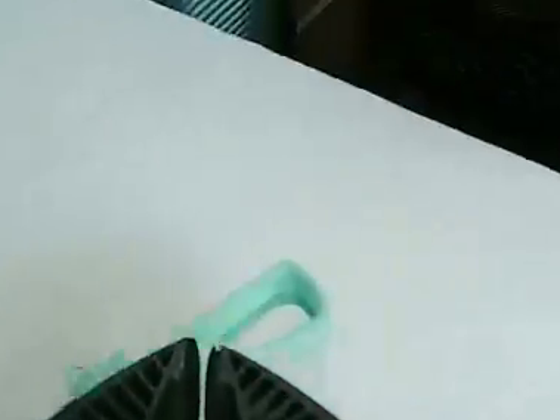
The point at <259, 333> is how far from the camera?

Approx. 0.397 metres.

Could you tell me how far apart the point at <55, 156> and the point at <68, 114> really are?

Approx. 0.039 metres.

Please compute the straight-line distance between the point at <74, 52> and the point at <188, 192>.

Approx. 0.165 metres.

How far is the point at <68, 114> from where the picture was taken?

Approx. 0.492 metres.

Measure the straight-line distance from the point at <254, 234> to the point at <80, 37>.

Approx. 0.231 metres.

